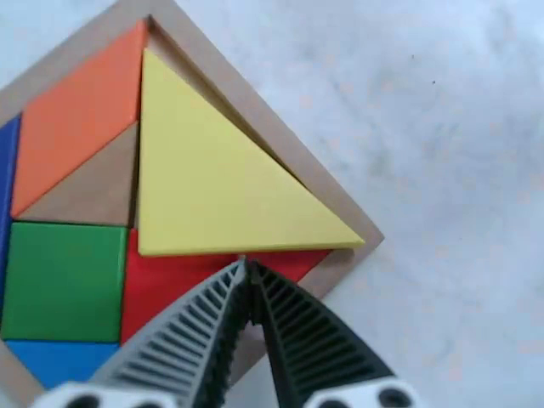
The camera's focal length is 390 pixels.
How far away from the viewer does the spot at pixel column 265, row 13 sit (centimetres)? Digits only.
12.5
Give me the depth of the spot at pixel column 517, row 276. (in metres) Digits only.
0.133
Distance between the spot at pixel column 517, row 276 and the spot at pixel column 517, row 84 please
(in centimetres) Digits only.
6.6
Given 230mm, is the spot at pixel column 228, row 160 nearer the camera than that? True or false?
true
